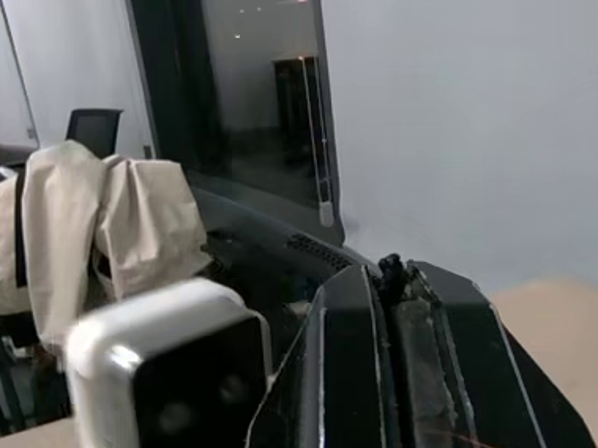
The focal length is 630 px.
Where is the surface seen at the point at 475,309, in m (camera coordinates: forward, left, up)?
(0.075, -0.022, -0.010)

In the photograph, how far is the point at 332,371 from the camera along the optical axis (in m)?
0.068

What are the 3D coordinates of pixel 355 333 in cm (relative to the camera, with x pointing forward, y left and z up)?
(7.3, -0.7, -1.3)

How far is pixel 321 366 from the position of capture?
6.9 cm

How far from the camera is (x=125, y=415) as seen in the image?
0.483ft

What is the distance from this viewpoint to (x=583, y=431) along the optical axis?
0.207ft

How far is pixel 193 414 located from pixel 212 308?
2.7 cm

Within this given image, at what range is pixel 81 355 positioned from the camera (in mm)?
150

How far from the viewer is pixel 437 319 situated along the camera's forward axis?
75mm

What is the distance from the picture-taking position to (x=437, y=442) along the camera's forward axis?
0.063 metres

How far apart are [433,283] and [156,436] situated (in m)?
0.097

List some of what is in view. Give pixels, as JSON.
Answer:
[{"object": "chair", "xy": [97, 131]}, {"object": "dark glazed partition", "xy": [229, 40]}]

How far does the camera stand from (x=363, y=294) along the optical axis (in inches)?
3.17
